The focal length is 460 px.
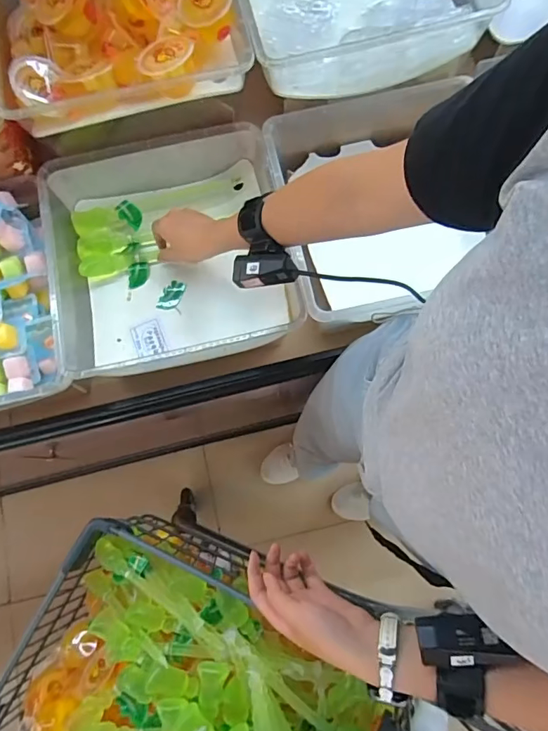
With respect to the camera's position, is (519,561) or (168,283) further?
(168,283)

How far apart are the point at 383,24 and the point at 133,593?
76.1 centimetres

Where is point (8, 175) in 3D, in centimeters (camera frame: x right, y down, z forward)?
(-34.9, -24.9, 60.2)

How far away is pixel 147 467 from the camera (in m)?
1.314

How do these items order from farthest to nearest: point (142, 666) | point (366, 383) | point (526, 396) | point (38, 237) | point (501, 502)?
1. point (38, 237)
2. point (142, 666)
3. point (366, 383)
4. point (501, 502)
5. point (526, 396)

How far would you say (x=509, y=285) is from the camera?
0.214 meters

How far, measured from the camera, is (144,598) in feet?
2.001

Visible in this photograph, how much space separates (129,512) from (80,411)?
0.784 meters

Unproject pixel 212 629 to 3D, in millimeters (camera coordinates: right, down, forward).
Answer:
(-75, 324, 563)

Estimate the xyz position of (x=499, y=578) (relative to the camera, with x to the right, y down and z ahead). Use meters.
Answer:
(0.120, 0.113, 0.245)

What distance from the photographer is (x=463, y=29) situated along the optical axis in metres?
0.558

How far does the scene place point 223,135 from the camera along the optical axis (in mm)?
618

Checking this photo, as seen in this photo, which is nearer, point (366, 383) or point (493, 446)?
point (493, 446)

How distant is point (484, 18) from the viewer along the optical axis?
554 millimetres

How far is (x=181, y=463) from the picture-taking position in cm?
131.1

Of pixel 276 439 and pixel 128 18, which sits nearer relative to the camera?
pixel 128 18

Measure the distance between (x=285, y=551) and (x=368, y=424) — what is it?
0.907 meters

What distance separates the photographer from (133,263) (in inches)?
25.50

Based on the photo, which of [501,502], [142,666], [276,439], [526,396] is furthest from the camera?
[276,439]

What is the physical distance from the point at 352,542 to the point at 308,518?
134mm

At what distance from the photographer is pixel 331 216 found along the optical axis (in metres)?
0.420

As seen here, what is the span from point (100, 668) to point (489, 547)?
0.582 metres

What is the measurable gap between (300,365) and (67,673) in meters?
0.545
